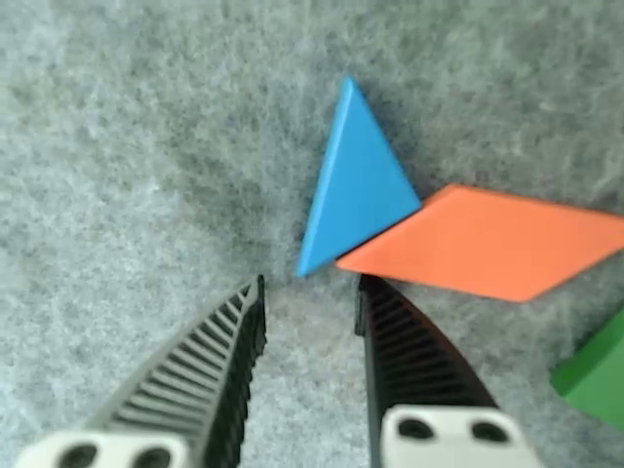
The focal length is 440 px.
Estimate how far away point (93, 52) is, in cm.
9.4
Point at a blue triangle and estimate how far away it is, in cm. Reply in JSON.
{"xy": [360, 186], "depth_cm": 10.0}
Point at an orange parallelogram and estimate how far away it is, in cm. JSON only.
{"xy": [487, 243], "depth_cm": 10.5}
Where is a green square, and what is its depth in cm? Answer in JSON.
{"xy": [595, 370], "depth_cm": 12.2}
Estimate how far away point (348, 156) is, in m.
0.098
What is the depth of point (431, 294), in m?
0.121
